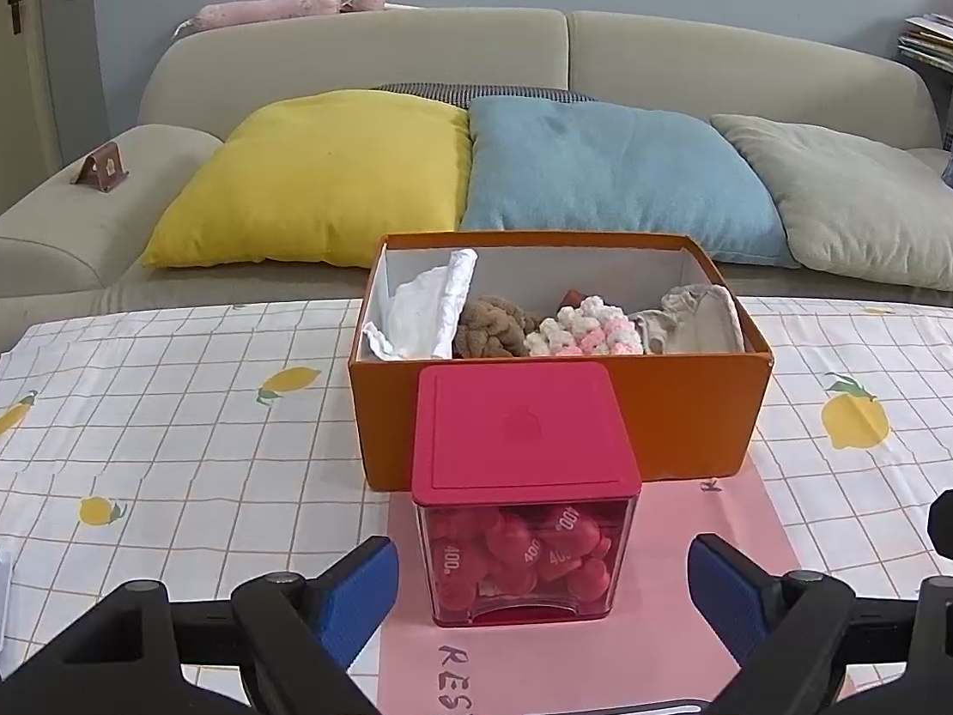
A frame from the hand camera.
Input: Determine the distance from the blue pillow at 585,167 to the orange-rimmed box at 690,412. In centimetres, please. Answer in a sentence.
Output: From the blue pillow at 585,167 to the orange-rimmed box at 690,412 it is 44.1 centimetres.
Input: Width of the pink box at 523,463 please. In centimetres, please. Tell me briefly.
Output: The pink box at 523,463 measures 11.6 centimetres across.
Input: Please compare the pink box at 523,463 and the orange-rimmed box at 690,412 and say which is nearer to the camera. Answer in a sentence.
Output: Comparing the pink box at 523,463 and the orange-rimmed box at 690,412, the smaller distance from the camera belongs to the pink box.
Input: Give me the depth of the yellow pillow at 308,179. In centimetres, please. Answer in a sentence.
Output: From the viewpoint of this photo, the yellow pillow at 308,179 is 72.0 centimetres away.
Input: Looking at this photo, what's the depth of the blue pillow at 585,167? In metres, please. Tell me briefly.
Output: The blue pillow at 585,167 sits 0.770 metres from the camera.
